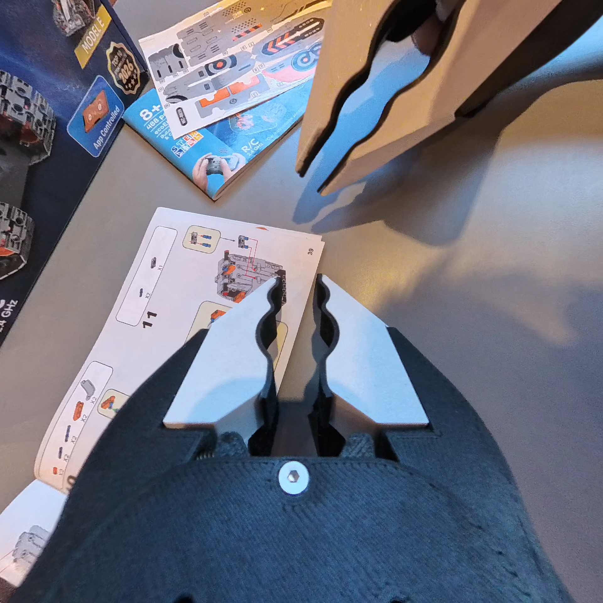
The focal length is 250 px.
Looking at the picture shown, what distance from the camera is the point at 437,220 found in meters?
0.154

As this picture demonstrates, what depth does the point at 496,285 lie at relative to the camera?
0.458 feet

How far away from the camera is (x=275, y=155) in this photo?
0.183 m

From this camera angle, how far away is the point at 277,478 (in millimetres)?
50

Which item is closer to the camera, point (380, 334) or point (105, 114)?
point (380, 334)

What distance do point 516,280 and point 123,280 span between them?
24.4 cm

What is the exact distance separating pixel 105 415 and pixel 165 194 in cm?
15.2

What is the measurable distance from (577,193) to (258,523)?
21.8 centimetres

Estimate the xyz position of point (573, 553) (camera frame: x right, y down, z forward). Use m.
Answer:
(0.116, 0.107, 0.108)

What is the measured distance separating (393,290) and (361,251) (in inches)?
1.22

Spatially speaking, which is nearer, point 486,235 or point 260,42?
point 486,235

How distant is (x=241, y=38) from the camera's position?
0.215m

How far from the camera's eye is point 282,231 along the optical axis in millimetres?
167

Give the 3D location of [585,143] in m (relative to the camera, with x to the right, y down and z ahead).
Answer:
(0.170, -0.094, 0.151)

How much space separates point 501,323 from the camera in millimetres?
134

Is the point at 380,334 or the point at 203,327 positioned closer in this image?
the point at 380,334

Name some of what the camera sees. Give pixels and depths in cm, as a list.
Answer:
- blue manual (228, 147): 18.6 cm
- grey table (457, 326): 13.7 cm
- sticker sheet (228, 65): 21.0 cm
- open white instruction booklet (202, 293): 16.3 cm

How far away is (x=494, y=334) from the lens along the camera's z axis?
0.438 feet
